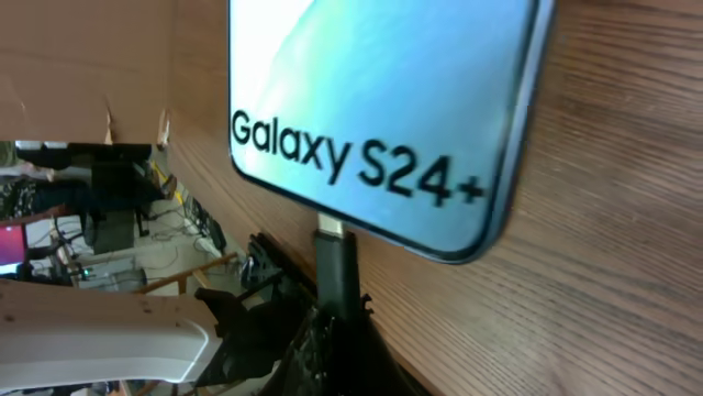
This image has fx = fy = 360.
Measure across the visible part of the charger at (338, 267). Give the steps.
Physical size ≈ 1.1 cm
Edge pixels: (316, 269), (357, 266)
Size in the image = √((357 - 316)² + (269 - 266)²) = 41 px
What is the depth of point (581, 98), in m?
0.242
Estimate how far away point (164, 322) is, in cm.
28.3
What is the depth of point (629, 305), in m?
0.235
